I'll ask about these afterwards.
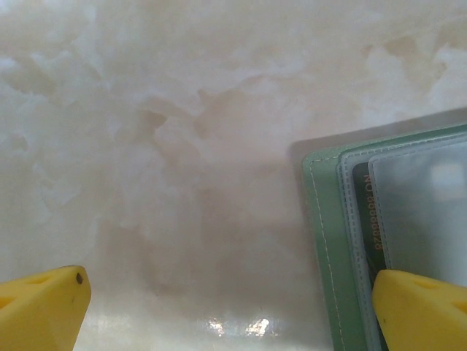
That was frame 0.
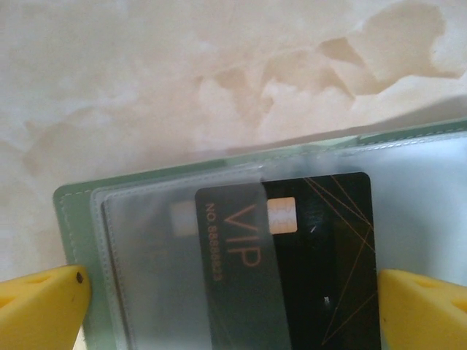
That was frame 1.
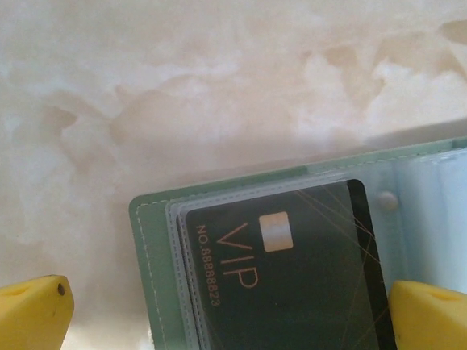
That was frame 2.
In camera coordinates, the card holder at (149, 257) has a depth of 9.6 centimeters.
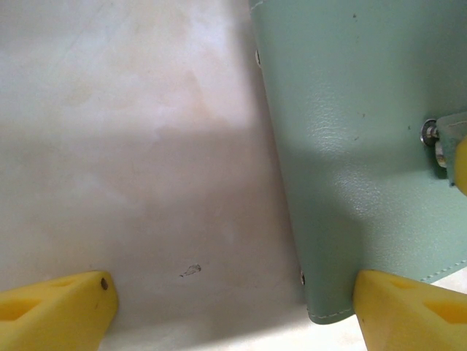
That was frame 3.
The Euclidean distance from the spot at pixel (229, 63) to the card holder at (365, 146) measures 4.9 centimeters.
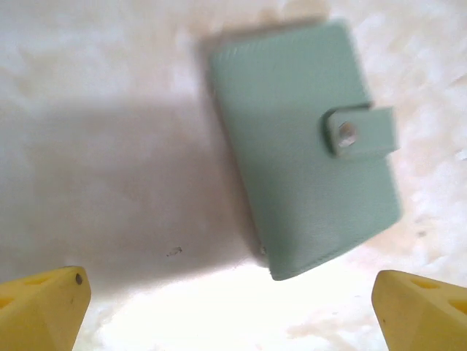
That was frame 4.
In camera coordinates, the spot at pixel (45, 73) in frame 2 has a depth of 10.8 centimeters.
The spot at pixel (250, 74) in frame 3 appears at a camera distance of 9.3 centimeters.
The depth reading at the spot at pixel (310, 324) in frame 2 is 9.1 centimeters.
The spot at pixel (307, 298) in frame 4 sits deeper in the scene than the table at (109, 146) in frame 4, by 2.6 centimeters.
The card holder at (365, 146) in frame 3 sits 8.6 centimeters from the camera.
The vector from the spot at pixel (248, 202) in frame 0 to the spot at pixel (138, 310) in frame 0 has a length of 6.6 centimeters.
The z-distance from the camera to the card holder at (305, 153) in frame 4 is 12.7 centimeters.
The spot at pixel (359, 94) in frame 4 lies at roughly 13.6 centimeters from the camera.
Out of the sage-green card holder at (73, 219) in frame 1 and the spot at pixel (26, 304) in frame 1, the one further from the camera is the sage-green card holder at (73, 219) in frame 1.
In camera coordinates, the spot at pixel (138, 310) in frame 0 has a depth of 12.0 centimeters.
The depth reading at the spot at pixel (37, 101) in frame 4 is 11.7 centimeters.
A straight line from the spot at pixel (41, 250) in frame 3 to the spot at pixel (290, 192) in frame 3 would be 7.8 centimeters long.
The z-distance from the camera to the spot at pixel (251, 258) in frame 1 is 9.0 centimeters.
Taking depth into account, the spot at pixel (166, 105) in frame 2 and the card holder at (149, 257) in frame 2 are 5.0 centimeters apart.
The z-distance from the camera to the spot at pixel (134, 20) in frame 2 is 10.6 centimeters.
